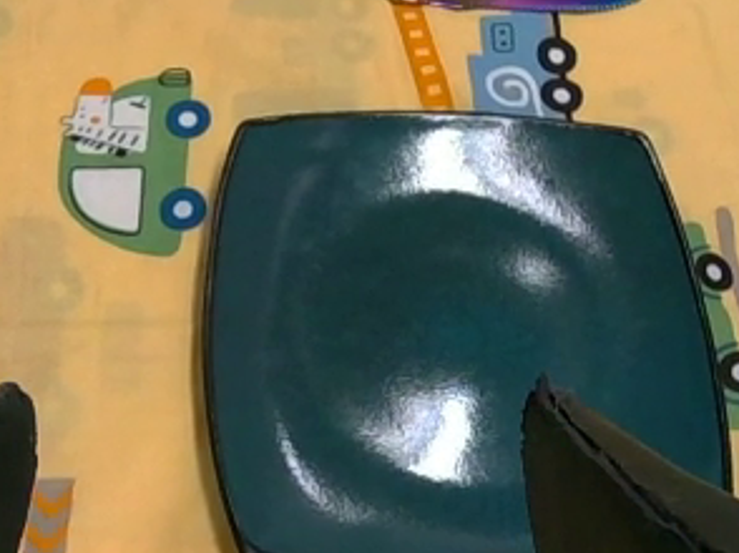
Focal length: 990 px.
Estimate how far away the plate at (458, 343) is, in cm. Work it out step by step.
Actual size ≈ 18.6 cm
Edge pixels: (204, 354), (715, 354)
Size in the image = 715 − 204 = 511 px
Distance = focal length × actual size / size in the image = 990 × 18.6 / 511 = 36.0 cm
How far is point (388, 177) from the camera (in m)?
0.38
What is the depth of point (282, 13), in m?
0.43
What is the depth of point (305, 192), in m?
0.37
